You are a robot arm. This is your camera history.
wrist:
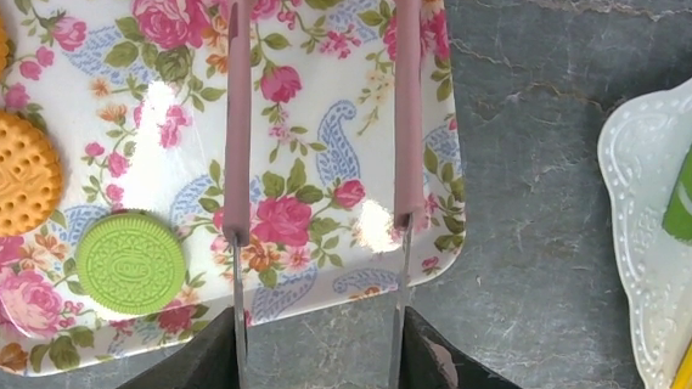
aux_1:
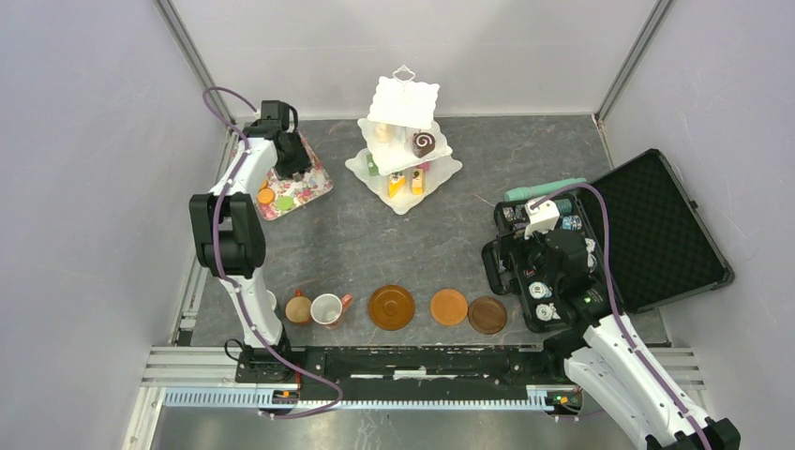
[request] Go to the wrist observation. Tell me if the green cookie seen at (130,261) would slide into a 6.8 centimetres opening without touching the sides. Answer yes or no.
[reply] yes
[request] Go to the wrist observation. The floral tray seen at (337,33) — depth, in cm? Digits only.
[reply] 20.5
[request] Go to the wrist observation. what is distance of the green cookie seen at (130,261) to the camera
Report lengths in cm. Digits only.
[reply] 21.8
